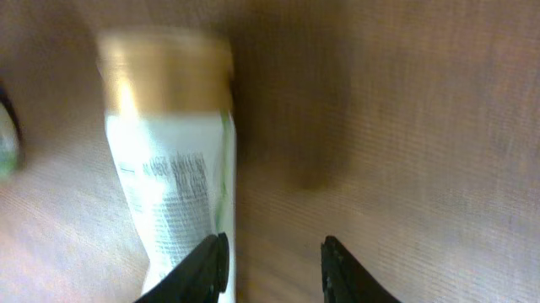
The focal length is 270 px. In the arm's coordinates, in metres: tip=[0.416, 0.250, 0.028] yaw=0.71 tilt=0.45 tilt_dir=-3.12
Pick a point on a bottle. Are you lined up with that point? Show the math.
Bottle: pixel (165, 68)
Going straight down, the gripper lands at: (293, 215)
Error right in the picture ≈ -0.035 m
Error up in the picture ≈ 0.063 m
Picture right, in the arm's axes = (cos(yaw), sin(yaw)) = (cos(0.71), sin(0.71)) = (0.758, 0.652)
Picture up, in the arm's axes = (-sin(yaw), cos(yaw)) = (-0.652, 0.758)
Move = error right × picture right + error up × picture up = -0.035 × (0.758, 0.652) + 0.063 × (-0.652, 0.758) = (-0.068, 0.025) m
Goal = tip + move = (0.416, 0.250) + (-0.068, 0.025) = (0.348, 0.275) m
Distance to move = √((-0.068)² + 0.025²) = 0.072 m
Lined up (within 0.02 m)? 0.072 ≥ 0.02, so no
